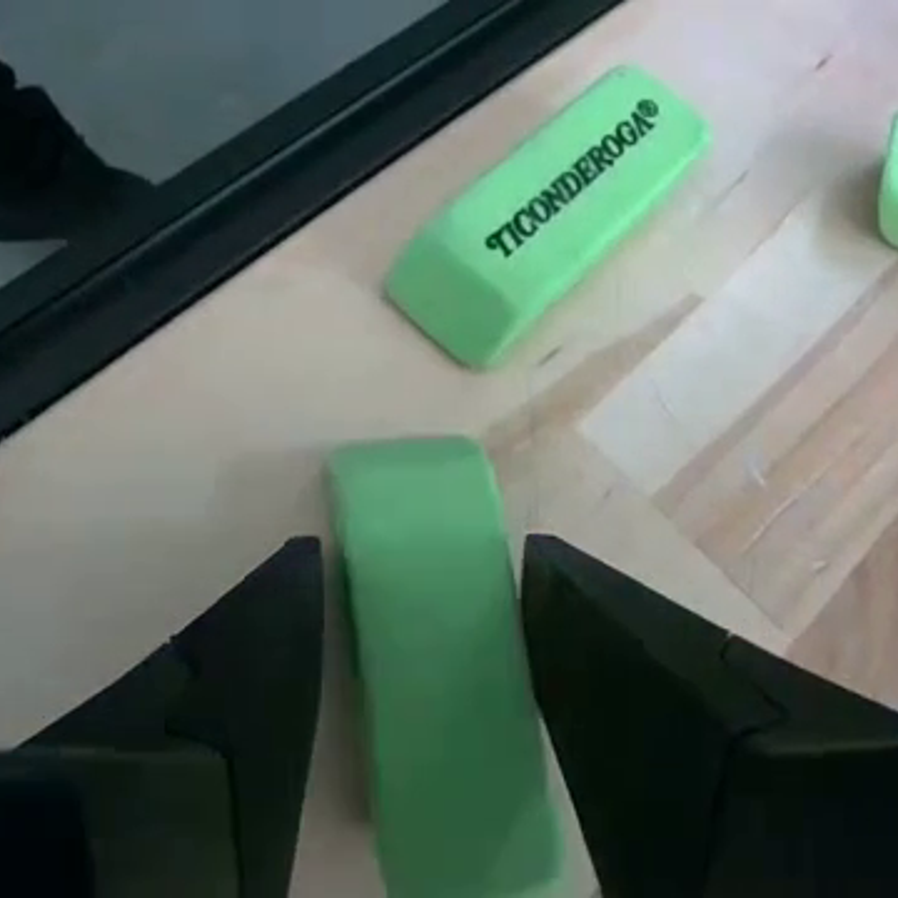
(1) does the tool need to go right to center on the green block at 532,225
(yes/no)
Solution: Yes
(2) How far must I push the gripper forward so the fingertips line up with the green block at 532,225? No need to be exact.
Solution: 3 centimetres
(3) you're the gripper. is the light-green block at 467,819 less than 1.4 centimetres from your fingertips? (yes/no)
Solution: No
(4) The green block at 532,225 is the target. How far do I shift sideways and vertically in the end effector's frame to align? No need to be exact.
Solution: Right: 2 centimetres, up: 4 centimetres
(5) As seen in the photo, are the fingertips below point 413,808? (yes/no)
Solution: No
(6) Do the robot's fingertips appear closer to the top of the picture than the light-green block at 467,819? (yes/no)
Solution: Yes
